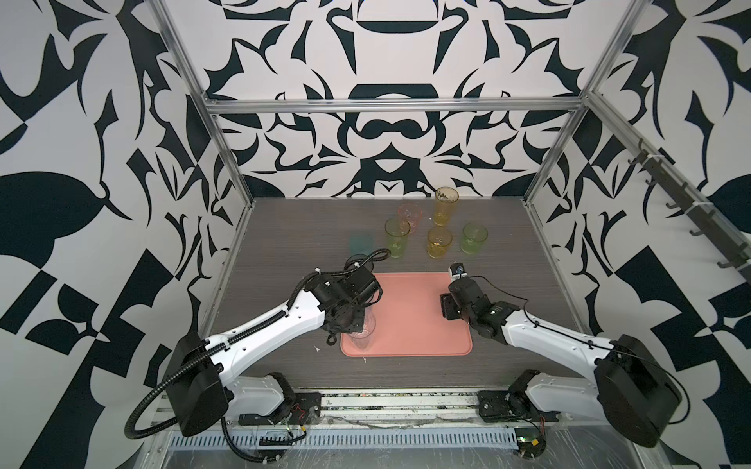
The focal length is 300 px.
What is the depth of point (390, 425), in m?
0.733
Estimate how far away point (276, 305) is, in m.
0.503
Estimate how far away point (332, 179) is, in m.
1.221
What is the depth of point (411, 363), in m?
0.833
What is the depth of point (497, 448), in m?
0.702
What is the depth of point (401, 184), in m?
1.240
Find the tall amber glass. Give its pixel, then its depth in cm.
(444, 211), 116.6 cm
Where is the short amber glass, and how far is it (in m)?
(437, 247), 1.083 m
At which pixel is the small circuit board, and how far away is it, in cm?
(531, 444), 71.4 cm
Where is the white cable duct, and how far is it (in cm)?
(402, 440), 71.6 cm
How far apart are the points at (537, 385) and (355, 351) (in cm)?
45.5
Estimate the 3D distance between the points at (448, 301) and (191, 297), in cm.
76.7
